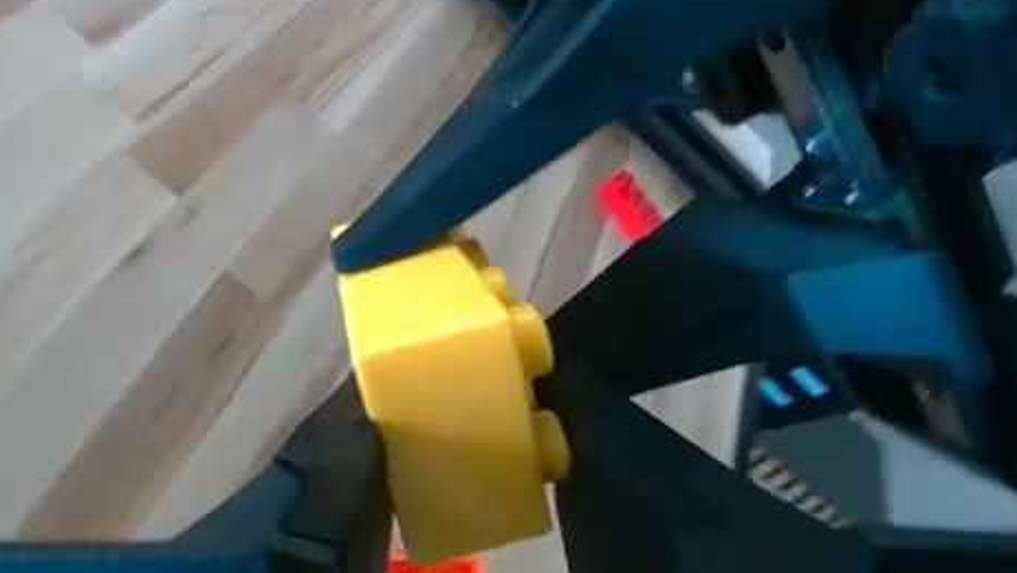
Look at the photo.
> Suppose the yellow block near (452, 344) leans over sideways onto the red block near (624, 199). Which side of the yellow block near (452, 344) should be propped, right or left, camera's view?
Right
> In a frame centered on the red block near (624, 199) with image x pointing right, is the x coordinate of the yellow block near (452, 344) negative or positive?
Negative
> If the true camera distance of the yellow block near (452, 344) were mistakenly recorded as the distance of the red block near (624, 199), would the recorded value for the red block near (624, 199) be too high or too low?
Too low
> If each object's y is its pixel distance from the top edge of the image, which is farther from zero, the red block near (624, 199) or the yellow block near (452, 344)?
The yellow block
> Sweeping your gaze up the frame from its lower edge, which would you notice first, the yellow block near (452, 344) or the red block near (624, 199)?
The yellow block
